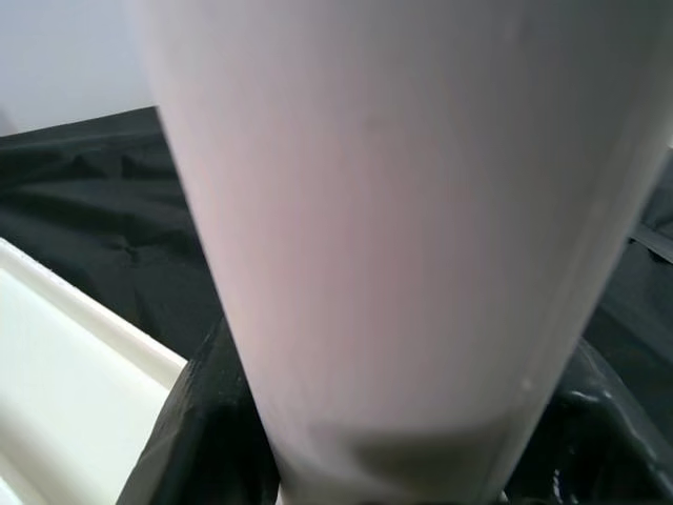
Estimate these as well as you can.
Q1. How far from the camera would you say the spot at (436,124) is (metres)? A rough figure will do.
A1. About 0.04 m from the camera.

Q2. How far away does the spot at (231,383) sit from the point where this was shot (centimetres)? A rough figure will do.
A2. It's roughly 6 cm from the lens.

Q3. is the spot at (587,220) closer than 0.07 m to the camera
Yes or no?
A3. yes

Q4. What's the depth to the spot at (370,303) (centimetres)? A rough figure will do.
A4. Close to 5 cm.

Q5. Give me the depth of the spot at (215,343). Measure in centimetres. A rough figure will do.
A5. The spot at (215,343) sits about 7 cm away.

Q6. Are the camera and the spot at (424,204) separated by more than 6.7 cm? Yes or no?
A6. no

